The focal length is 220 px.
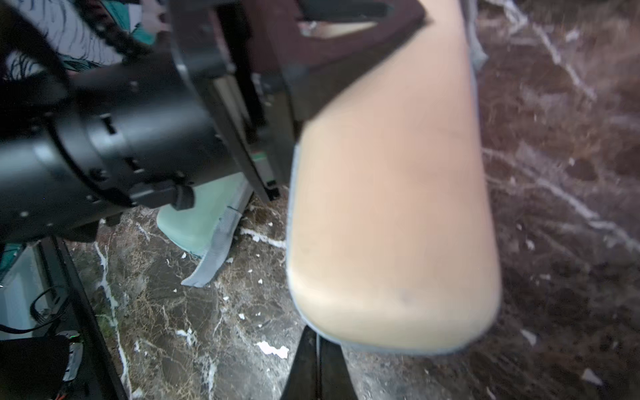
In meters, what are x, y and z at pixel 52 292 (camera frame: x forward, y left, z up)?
(0.319, 0.377, -0.115)

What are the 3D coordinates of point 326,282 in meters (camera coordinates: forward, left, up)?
(0.069, -0.003, -0.022)

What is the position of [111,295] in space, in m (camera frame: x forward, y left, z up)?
(0.287, 0.263, -0.107)

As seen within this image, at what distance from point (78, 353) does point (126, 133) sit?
0.32m

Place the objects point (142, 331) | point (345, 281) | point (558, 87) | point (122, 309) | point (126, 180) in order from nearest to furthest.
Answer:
point (345, 281), point (126, 180), point (558, 87), point (142, 331), point (122, 309)

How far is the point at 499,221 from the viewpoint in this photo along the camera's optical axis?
164mm

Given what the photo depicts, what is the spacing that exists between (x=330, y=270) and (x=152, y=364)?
0.889 feet

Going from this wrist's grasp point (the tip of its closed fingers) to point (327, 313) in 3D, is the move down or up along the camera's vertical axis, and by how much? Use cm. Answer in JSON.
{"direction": "up", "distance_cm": 2.1}

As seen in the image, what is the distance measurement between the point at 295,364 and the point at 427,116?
0.10 metres

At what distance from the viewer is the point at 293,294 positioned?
0.247ft

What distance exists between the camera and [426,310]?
0.06 metres

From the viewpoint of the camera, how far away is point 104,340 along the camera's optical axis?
26.8 centimetres

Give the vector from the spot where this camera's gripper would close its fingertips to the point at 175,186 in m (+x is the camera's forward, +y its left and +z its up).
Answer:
(0.001, 0.065, 0.059)

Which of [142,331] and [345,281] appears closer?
[345,281]

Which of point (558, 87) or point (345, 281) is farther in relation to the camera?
point (558, 87)

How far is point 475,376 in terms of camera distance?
141 millimetres

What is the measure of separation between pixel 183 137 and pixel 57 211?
5.5 centimetres

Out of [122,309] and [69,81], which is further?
[122,309]

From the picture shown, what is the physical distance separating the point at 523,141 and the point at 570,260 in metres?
0.09

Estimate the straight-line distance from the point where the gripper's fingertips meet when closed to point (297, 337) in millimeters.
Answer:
108

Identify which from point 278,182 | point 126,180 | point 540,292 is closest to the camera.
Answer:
point 126,180

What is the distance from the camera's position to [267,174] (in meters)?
0.11

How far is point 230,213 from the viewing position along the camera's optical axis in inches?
8.74

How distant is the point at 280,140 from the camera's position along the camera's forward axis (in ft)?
0.30

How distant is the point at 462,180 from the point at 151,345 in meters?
0.32

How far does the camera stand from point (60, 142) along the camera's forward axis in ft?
0.26

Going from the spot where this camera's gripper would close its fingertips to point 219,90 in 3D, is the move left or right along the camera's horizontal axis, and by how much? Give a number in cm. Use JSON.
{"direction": "left", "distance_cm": 3.3}
